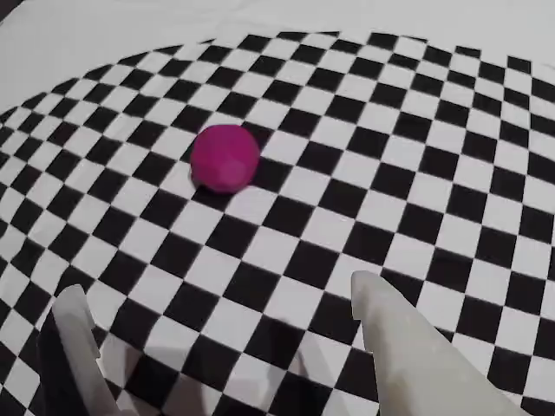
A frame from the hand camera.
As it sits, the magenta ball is 29 millimetres tall.
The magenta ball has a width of 32 millimetres.
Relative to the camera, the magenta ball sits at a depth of 216 millimetres.
